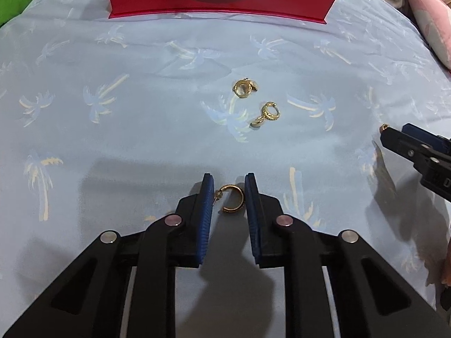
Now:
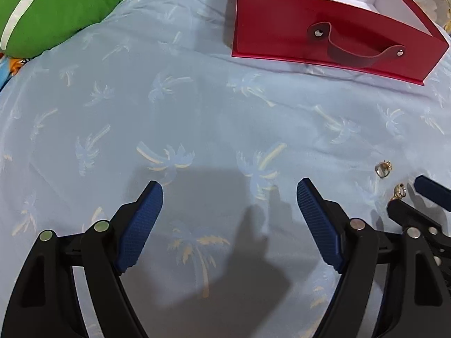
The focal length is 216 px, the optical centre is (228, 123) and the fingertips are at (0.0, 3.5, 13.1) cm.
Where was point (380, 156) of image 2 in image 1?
[241, 77]
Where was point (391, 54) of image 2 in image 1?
out of view
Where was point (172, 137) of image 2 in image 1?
[43, 87]
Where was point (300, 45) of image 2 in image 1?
out of view
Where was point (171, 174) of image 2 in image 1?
[36, 114]
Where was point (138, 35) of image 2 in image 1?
[41, 18]
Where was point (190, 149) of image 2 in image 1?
[52, 93]
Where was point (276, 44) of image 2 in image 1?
[145, 0]
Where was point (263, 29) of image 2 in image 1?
out of view
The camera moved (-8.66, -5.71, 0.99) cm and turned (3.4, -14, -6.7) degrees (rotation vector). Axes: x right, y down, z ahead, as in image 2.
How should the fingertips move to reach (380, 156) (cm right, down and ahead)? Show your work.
Match in image 1: (241, 77)
Lens distortion: too large to triangulate
Depth ≈ 17.0 cm
Right of the camera ≈ 14.8 cm
Down from the camera ≈ 3.2 cm
Offset = (right, down, depth) - fingertips = (14.8, 3.2, 17.0) - (0.0, 3.5, 13.1) = (14.8, -0.3, 3.9) cm
Between the fingers? no
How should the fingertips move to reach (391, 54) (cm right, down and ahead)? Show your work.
Match in image 1: out of view, so can't triangulate
Depth ≈ 21.4 cm
Right of the camera ≈ 21.7 cm
Down from the camera ≈ -9.1 cm
Offset = (right, down, depth) - fingertips = (21.7, -9.1, 21.4) - (0.0, 3.5, 13.1) = (21.7, -12.6, 8.3) cm
Between the fingers? no
